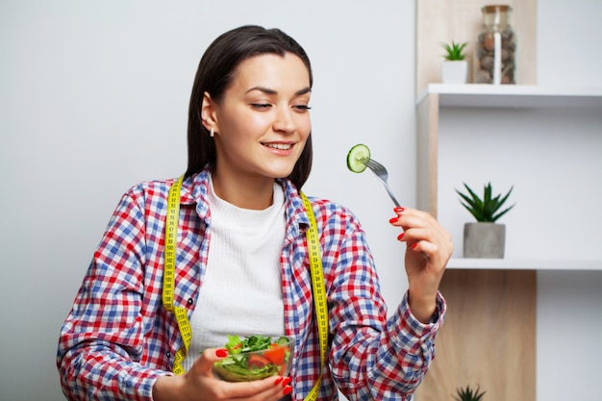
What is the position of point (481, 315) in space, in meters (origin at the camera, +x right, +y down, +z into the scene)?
(0.60, 0.38, 2.53)

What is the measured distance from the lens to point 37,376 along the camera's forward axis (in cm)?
244

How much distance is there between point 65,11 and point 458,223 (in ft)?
4.75

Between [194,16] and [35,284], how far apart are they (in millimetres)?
999

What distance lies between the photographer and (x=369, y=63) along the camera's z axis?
251 cm

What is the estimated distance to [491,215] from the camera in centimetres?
238

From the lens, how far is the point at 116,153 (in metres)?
2.45

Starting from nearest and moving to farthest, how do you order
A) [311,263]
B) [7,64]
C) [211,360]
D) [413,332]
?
[211,360] → [413,332] → [311,263] → [7,64]

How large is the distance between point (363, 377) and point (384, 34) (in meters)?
1.33

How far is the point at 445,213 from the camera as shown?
8.32 feet

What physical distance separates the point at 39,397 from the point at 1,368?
0.15m

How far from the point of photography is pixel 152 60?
2449 mm

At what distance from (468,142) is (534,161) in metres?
0.23

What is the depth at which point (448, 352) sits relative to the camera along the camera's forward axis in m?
2.51

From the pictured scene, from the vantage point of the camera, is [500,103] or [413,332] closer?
[413,332]

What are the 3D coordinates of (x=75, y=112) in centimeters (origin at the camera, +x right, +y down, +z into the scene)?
(-72, -28, 244)

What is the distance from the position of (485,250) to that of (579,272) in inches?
18.3

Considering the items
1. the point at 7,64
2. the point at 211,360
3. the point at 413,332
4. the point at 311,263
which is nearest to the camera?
the point at 211,360

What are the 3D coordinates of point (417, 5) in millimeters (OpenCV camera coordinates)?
(383, -640, 2500)

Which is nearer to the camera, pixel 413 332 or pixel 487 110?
pixel 413 332

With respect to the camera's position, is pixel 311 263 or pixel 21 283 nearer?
pixel 311 263

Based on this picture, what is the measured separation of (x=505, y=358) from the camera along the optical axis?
2.52m

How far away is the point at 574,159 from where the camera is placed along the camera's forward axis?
8.45 feet
